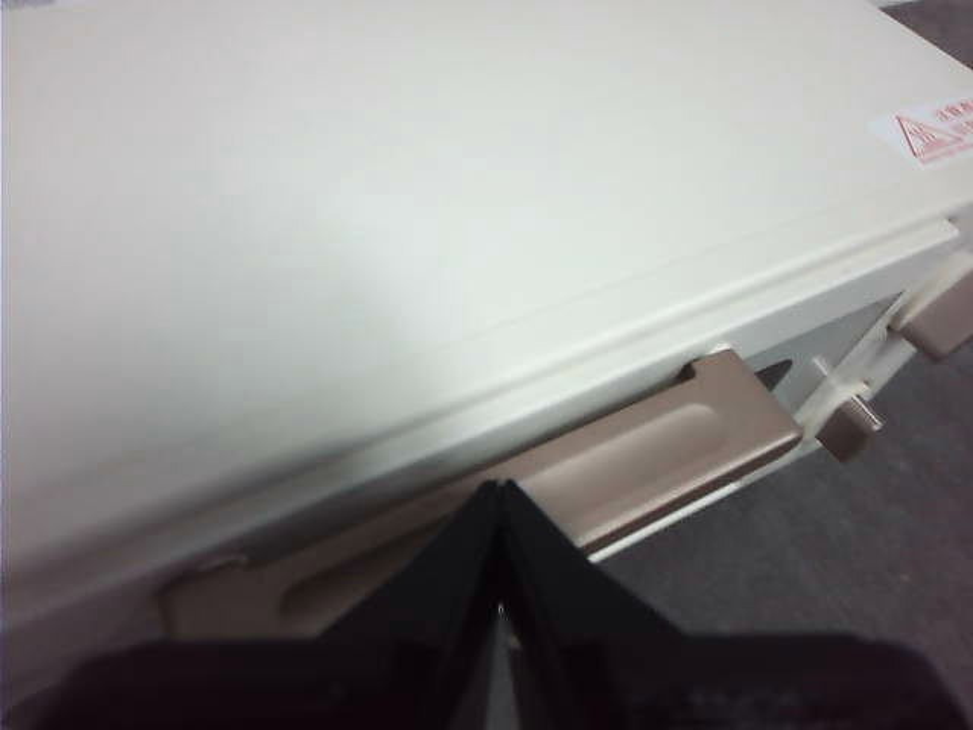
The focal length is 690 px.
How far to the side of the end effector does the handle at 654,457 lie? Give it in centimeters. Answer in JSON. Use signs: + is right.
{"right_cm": 3.0}
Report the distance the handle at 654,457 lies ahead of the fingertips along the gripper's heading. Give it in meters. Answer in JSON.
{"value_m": 0.019}
